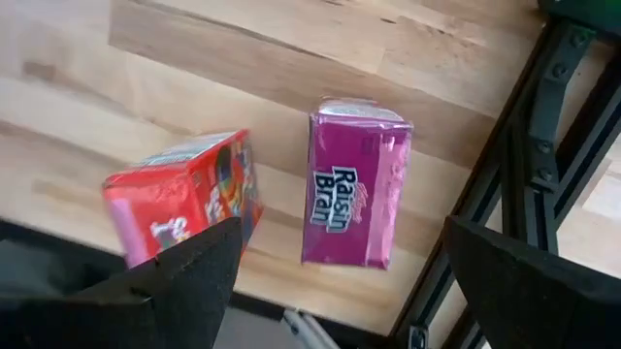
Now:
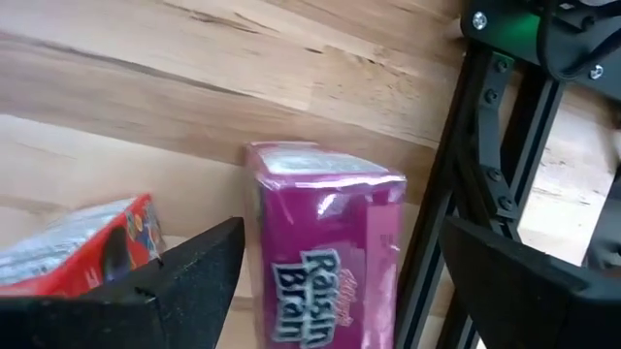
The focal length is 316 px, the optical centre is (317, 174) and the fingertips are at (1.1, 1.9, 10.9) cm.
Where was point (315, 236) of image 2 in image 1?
[342, 157]
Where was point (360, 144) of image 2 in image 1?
[420, 108]
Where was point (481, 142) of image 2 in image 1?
[536, 114]
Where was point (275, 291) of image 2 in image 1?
[315, 190]
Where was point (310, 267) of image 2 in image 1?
[337, 177]
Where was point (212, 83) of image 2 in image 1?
[301, 47]
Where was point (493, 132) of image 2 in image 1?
[554, 106]
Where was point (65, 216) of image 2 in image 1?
[191, 138]
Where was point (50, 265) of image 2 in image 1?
[190, 156]
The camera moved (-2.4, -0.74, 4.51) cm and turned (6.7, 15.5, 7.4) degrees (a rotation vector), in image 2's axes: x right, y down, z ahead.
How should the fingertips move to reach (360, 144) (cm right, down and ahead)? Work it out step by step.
Same point in image 1: (420, 108)
Lens distortion: small
Corrected for the turn = (420, 108) rotated by (-6.7, -15.5, -7.4) degrees = (324, 141)
Disparity in x = 324 - 360 = -36 px
Pixels from centre = 324 - 317 = 7 px
Depth = (focal length × move right - pixels from centre × move ahead) / disparity = (316 × (-2.4) - 7 × 4.51) / (-36) = (-758.4 - 31.57) / (-36) = -789.97 / (-36) = 21.9 cm
Right of the camera = (x - centre x) × depth / focal length = (360 - 317) × 21.9 / 316 = 3.0 cm
Down from the camera = (y - centre y) × depth / focal length = (144 - 174) × 21.9 / 316 = -2.1 cm
Offset = (right, down, depth) - fingertips = (3.0, -2.1, 21.9) - (1.1, 1.9, 10.9) = (1.9, -4.0, 11.0) cm
Between the fingers? no
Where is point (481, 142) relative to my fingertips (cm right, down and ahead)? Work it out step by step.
Same point in image 1: (536, 114)
Lens distortion: small
Corrected for the turn = (536, 114) rotated by (-6.7, -15.5, -7.4) degrees = (419, 138)
Disparity in x = 419 - 481 = -62 px
Pixels from centre = 419 - 317 = 102 px
Depth = (focal length × move right - pixels from centre × move ahead) / disparity = (316 × (-2.4) - 102 × 4.51) / (-62) = (-758.4 - 460.02) / (-62) = -1218.42 / (-62) = 19.7 cm
Right of the camera = (x - centre x) × depth / focal length = (481 - 317) × 19.7 / 316 = 10.2 cm
Down from the camera = (y - centre y) × depth / focal length = (142 - 174) × 19.7 / 316 = -2.0 cm
Offset = (right, down, depth) - fingertips = (10.2, -2.0, 19.7) - (1.1, 1.9, 10.9) = (9.1, -3.9, 8.8) cm
Between the fingers? no
